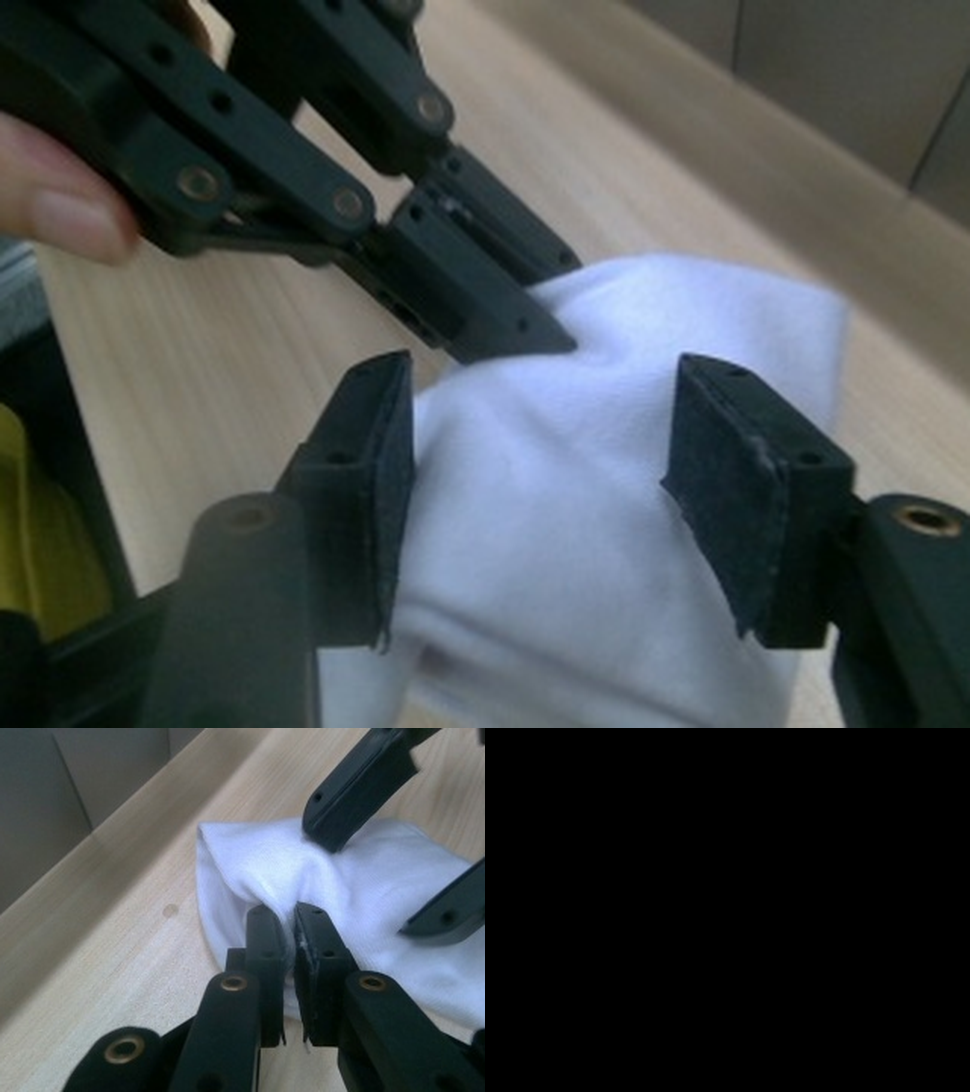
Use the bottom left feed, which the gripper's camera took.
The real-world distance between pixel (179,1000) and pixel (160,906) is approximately 0.040 m.
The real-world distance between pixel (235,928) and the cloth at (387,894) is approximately 0.051 m.
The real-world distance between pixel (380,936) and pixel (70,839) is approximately 0.128 m.
